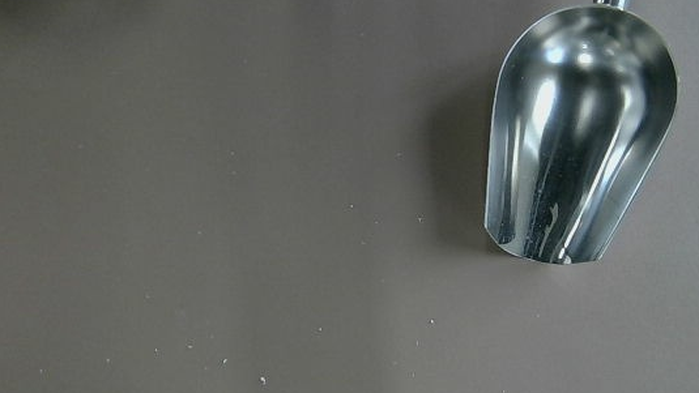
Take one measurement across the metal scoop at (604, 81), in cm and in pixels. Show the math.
Actual span ≈ 9.4 cm
Edge pixels: (504, 62), (676, 95)
Apparent span = √((676 − 504)² + (95 − 62)²) = 175 px
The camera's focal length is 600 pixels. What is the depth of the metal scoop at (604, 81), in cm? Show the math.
Distance from the camera = focal length × actual span ÷ apparent span = 600 × 9.4 ÷ 175 = 32.2 cm
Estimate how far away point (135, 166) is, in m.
0.386
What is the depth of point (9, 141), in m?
0.391
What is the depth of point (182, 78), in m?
0.384
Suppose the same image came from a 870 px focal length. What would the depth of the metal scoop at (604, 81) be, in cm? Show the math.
Distance from the camera = focal length × actual span ÷ apparent span = 870 × 9.4 ÷ 175 = 46.7 cm
